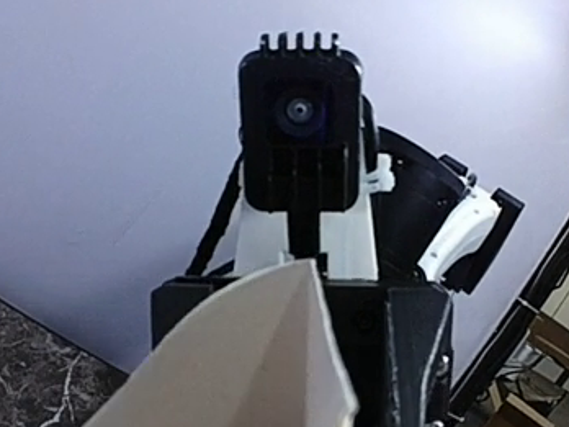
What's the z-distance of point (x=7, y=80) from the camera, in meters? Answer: about 0.714 m
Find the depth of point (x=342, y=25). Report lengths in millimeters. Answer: about 711 mm
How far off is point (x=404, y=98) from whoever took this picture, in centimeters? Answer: about 72.8 cm
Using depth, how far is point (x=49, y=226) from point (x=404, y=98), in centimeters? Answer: about 51.9 cm
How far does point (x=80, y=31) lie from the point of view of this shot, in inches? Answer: about 27.8 in
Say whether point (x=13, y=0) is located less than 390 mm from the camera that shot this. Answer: no
